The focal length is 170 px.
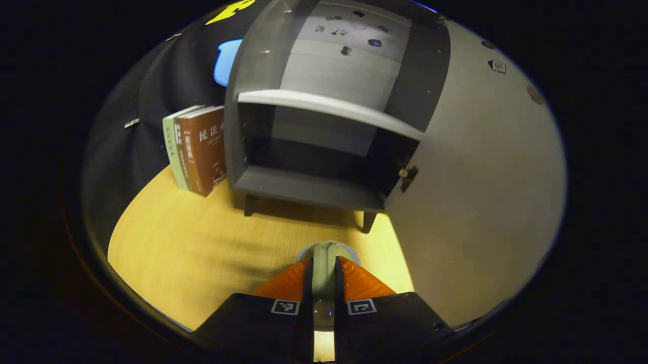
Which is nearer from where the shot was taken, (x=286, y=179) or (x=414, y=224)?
(x=414, y=224)

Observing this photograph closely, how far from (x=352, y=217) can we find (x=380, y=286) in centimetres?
39.5

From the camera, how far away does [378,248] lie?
38.7 cm

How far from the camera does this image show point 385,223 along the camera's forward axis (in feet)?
1.566

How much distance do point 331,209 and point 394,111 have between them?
1.286 feet

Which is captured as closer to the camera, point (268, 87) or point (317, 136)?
point (268, 87)

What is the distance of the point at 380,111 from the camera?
0.482 m

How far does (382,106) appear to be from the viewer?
471 mm

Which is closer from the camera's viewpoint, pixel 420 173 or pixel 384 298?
pixel 384 298

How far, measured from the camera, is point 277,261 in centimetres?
30.1

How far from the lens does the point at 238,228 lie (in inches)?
13.52

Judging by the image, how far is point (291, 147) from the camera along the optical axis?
1.610 ft

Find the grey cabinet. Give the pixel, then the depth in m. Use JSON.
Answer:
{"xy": [309, 187], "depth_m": 0.348}

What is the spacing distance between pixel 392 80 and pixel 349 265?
0.594m

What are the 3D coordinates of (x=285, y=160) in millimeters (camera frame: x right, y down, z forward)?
(-98, -72, 416)

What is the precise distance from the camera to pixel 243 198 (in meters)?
0.429

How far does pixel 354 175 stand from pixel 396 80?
40.3 centimetres

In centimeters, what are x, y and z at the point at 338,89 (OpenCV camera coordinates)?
(5.1, -35.1, 43.9)
